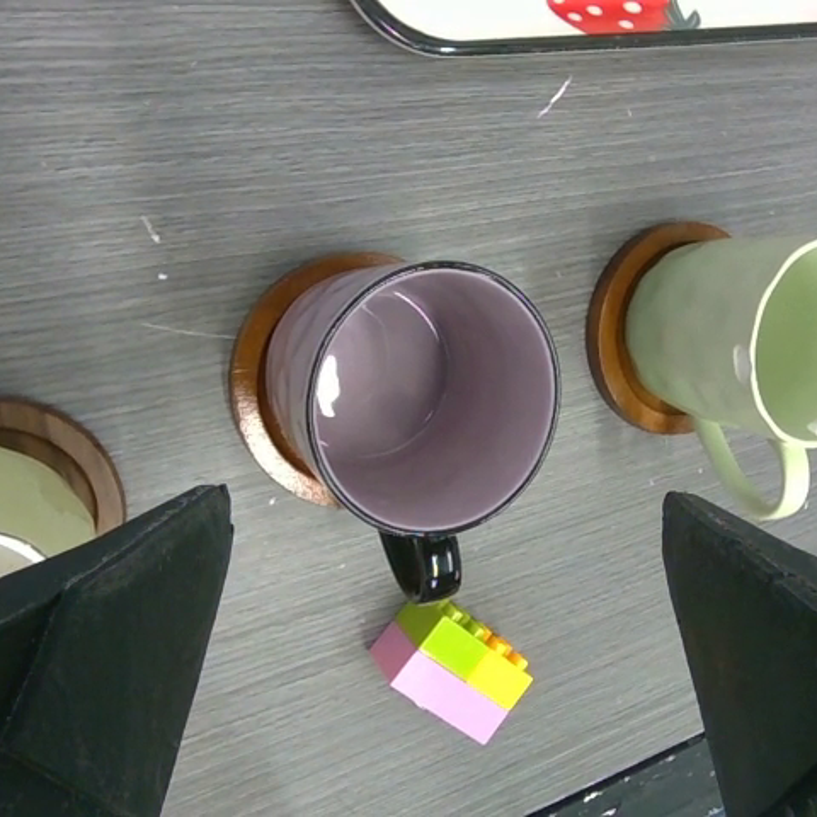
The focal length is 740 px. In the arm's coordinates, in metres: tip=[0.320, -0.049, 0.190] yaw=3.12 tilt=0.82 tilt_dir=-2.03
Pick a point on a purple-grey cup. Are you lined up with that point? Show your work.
Purple-grey cup: pixel (412, 382)
Where the gripper would land, going straight down: (279, 402)
Gap right in the image ≈ 0.058 m
Gap up in the image ≈ 0.006 m
Image right, in the arm's axes = (cos(yaw), sin(yaw)) = (cos(3.12), sin(3.12)) = (-1.000, 0.022)
Image up, in the arm's axes = (-sin(yaw), cos(yaw)) = (-0.022, -1.000)
Move = gap right · image right + gap up · image up = 0.058 · (-1.000, 0.022) + 0.006 · (-0.022, -1.000) = (-0.058, -0.005) m
Goal = tip + move = (0.320, -0.049) + (-0.058, -0.005) = (0.262, -0.054) m
Length of the move = √((-0.058)² + (-0.005)²) = 0.058 m
Lined up (within 0.02 m)? 0.058 ≥ 0.02, so no
